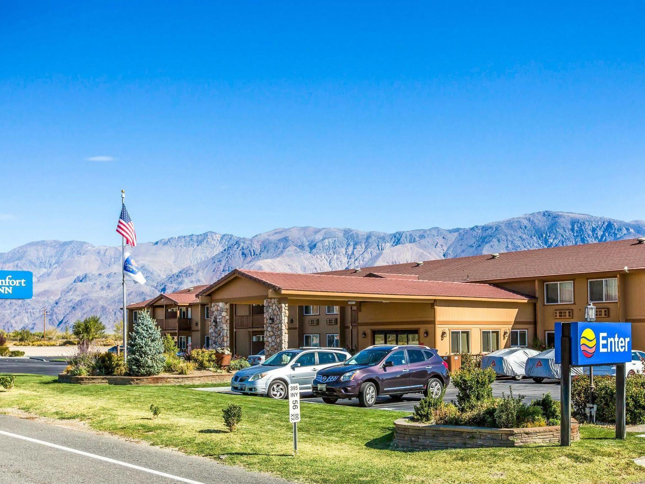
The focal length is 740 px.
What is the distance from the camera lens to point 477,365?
29919 mm

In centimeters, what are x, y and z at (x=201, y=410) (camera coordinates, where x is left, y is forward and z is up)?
(299, 1833, -416)

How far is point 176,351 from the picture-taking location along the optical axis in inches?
1272

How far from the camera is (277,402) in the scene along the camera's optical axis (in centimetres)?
1995

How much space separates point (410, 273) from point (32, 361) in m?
28.1

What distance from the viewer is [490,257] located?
158ft

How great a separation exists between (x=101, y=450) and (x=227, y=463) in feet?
8.26

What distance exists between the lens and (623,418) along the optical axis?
542 inches

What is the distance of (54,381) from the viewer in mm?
27574

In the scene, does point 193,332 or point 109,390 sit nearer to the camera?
point 109,390

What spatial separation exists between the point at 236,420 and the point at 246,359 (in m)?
20.5

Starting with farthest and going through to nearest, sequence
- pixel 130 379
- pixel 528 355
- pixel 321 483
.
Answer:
pixel 528 355
pixel 130 379
pixel 321 483

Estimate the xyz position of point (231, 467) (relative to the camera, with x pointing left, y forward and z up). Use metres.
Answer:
(1.45, 11.84, -3.59)

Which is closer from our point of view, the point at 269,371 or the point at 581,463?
the point at 581,463

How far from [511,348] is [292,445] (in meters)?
23.3

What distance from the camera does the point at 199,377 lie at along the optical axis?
27.5 m

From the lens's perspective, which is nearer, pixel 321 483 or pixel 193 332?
pixel 321 483

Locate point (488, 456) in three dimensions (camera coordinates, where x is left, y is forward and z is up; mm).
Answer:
(-2658, 11957, -3426)

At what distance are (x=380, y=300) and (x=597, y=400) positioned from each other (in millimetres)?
18927

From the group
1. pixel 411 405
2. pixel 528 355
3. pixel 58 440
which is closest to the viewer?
pixel 58 440

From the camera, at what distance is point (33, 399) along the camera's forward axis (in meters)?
20.2

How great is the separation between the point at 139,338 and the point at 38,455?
49.2 ft

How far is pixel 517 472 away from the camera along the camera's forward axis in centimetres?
1103
